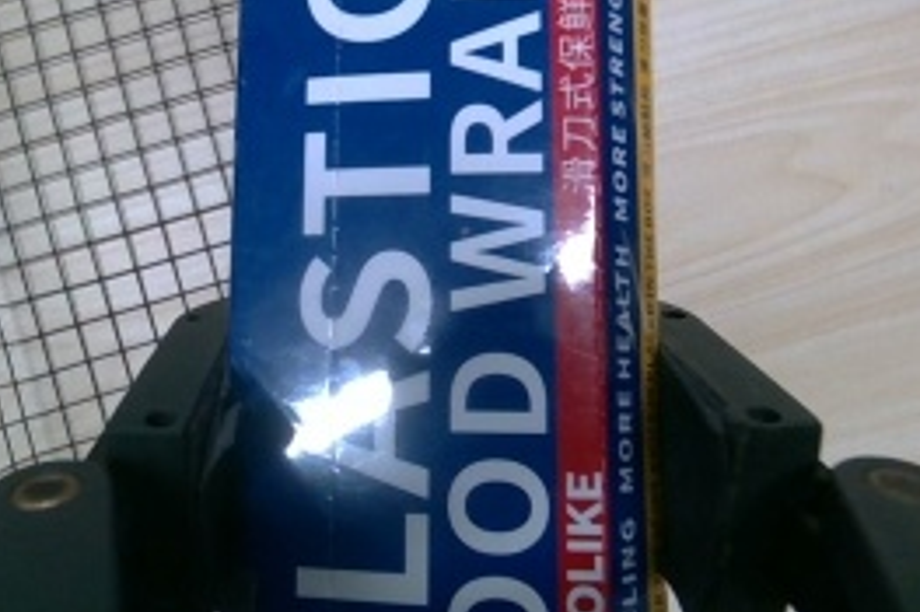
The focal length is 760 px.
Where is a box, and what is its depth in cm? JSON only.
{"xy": [442, 351], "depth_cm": 7.8}
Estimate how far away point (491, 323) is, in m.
0.08
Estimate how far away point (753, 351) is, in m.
0.27
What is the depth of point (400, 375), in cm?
7.8
